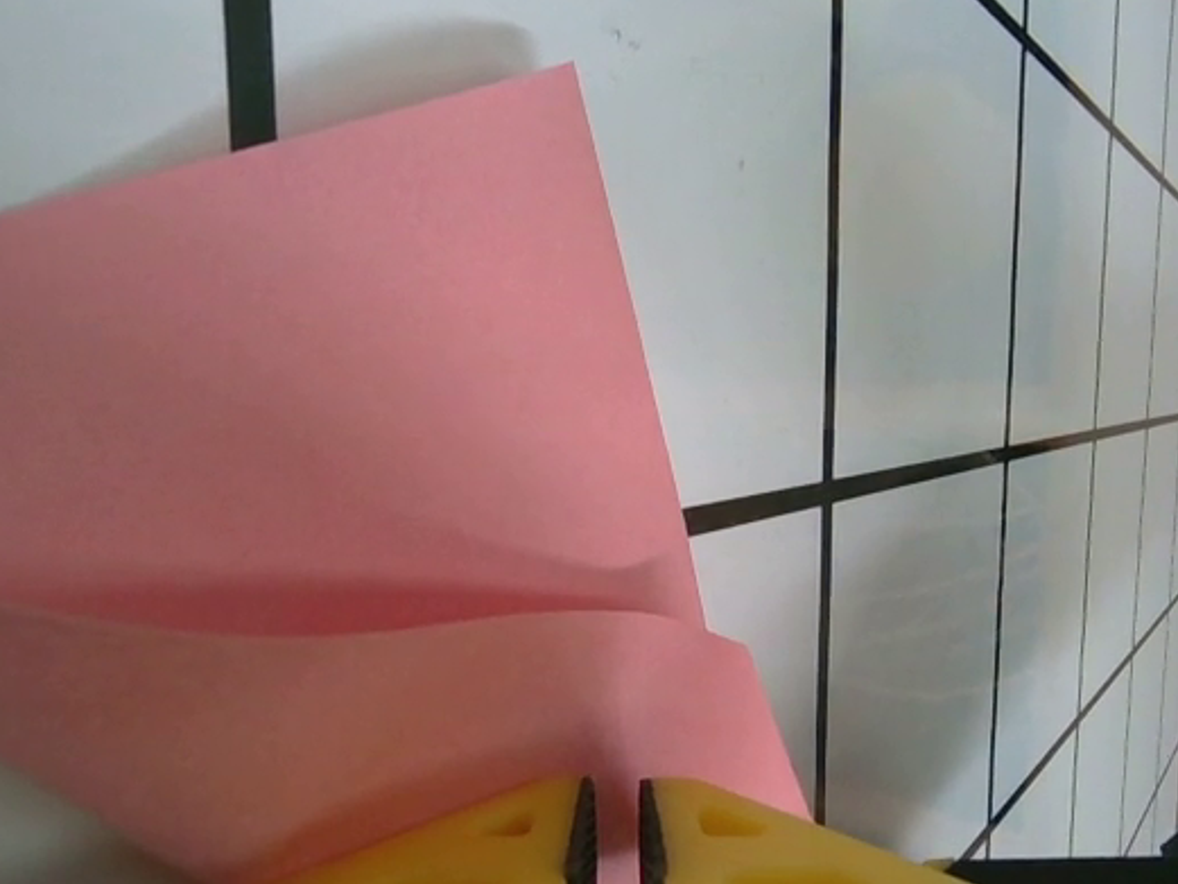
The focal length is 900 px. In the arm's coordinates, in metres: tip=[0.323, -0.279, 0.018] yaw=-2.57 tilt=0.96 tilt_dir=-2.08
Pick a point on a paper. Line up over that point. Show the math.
Paper: at (338, 396)
Going straight down, the gripper lands at: (597, 810)
Error right in the picture ≈ -0.027 m
Error up in the picture ≈ 0.043 m
Picture right, in the arm's axes = (cos(yaw), sin(yaw)) = (cos(-2.57), sin(-2.57)) = (-0.841, -0.541)
Picture up, in the arm's axes = (-sin(yaw), cos(yaw)) = (0.541, -0.841)
Move = error right · picture right + error up · picture up = -0.027 · (-0.841, -0.541) + 0.043 · (0.541, -0.841) = (0.046, -0.022) m
Target = tip + move = (0.323, -0.279) + (0.046, -0.022) = (0.369, -0.301) m
Distance to move = √(0.046² + (-0.022)²) = 0.051 m
Lined up before the move (within 0.02 m)? 0.051 ≥ 0.02, so no
